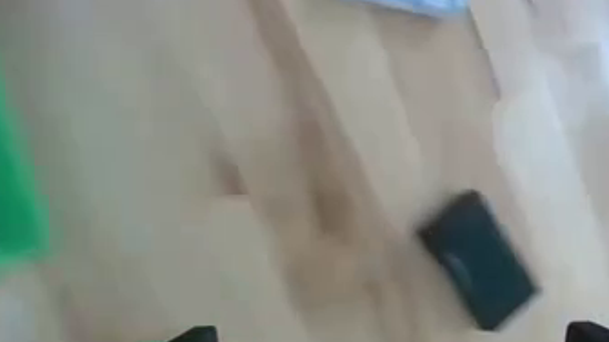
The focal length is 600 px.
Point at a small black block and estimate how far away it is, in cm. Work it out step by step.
Pixel: (460, 235)
Endpoints: (444, 208), (513, 312)
Size in the image = √((513 − 444)² + (312 − 208)²) = 125 px
True size ≈ 6.1 cm
Depth = focal length × true size / size in the image = 600 × 6.1 / 125 = 29.3 cm
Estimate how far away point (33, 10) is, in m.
0.23
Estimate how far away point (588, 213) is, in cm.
32.5
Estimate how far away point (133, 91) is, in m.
0.24
